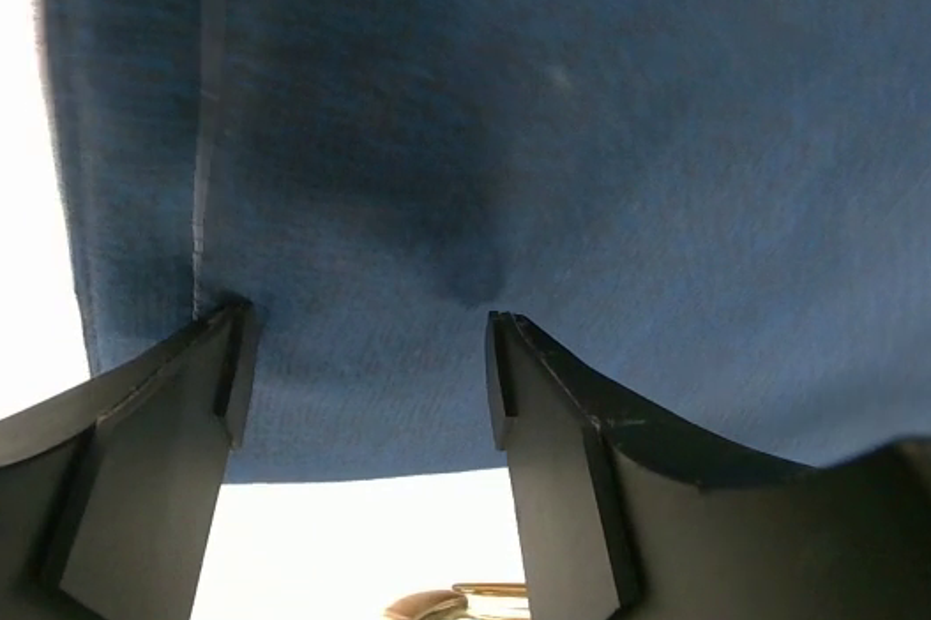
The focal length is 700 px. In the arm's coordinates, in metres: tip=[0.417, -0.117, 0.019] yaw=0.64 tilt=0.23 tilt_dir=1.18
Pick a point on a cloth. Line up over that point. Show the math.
Cloth: at (612, 80)
Where the gripper would land: (363, 311)
Gap right in the picture ≈ 0.048 m
Gap up in the picture ≈ 0.049 m
Picture right, in the arm's axes = (cos(yaw), sin(yaw)) = (cos(0.64), sin(0.64)) = (0.802, 0.597)
Picture up, in the arm's axes = (-sin(yaw), cos(yaw)) = (-0.597, 0.802)
Move = gap right × picture right + gap up × picture up = 0.048 × (0.802, 0.597) + 0.049 × (-0.597, 0.802) = (0.009, 0.068) m
New position = tip + move = (0.417, -0.117) + (0.009, 0.068) = (0.426, -0.049) m
Length of the move = √(0.009² + 0.068²) = 0.069 m
Lined up before moving (within 0.02 m)? 0.069 ≥ 0.02, so no
